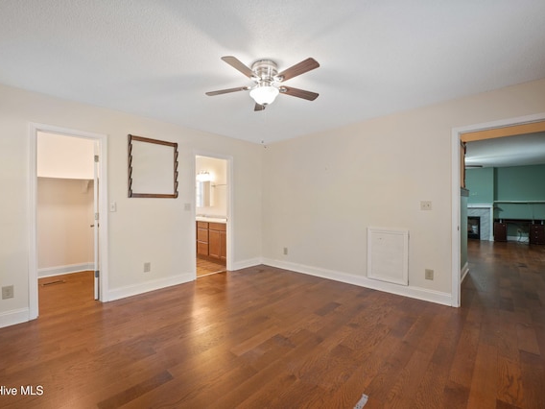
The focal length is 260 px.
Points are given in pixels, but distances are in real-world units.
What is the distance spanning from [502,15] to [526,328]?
2.72 meters

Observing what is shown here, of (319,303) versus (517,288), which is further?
(517,288)

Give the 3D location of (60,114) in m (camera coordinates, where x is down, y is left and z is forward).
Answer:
(-1.01, 2.39, 2.80)

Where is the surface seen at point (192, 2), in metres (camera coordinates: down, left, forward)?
(-1.22, 0.49, 1.52)

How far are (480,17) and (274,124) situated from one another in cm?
253

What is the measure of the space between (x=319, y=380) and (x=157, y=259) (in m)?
2.73

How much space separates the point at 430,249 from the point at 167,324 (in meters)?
3.16

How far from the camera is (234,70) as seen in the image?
229 centimetres

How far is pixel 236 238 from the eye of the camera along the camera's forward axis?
186 inches

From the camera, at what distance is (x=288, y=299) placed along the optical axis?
10.8 ft

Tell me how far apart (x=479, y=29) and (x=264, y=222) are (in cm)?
404

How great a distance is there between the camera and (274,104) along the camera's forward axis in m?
3.10

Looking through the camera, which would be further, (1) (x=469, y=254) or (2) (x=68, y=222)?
(1) (x=469, y=254)

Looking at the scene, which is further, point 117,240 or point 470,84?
point 117,240

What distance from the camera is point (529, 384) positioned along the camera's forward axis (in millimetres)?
1775

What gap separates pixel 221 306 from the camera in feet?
9.86

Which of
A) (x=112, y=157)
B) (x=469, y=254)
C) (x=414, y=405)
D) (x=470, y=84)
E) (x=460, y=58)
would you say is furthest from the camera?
(x=469, y=254)

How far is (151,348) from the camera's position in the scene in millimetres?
2120

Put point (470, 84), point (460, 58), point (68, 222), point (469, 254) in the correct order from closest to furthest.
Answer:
1. point (460, 58)
2. point (470, 84)
3. point (68, 222)
4. point (469, 254)

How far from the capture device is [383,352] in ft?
6.97

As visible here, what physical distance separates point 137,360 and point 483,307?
3.66 metres

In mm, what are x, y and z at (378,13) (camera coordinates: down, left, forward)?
(-1214, -671, 1656)

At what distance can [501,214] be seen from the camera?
858cm
